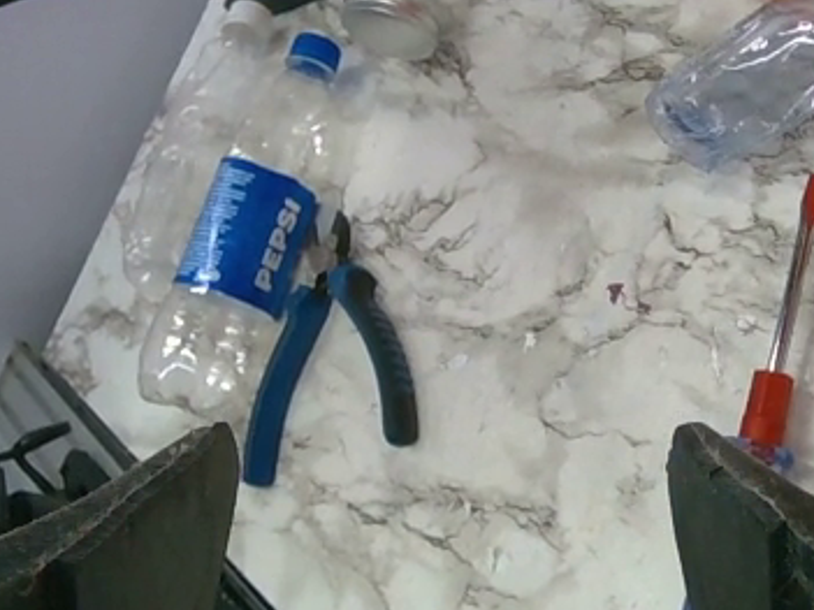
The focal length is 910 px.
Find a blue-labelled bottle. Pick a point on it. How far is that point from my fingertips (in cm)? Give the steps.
Where the fingertips would meet: at (449, 444), depth ≈ 14.9 cm
Blue-labelled bottle: at (279, 179), depth ≈ 51.1 cm
Ahead = object depth - fingertip depth = 51.1 - 14.9 = 36.2 cm
Right of the fingertips ≈ -11.0 cm
Down from the fingertips ≈ -10.1 cm
Straight-line distance = sqrt(ahead^2 + right^2 + down^2) = sqrt(36.2^2 + (-11.0)^2 + (-10.1)^2) = 39.2 cm
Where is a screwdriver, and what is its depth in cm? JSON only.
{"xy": [764, 420], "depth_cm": 29.9}
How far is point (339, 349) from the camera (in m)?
0.487
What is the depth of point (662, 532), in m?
0.330
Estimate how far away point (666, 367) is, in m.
0.351
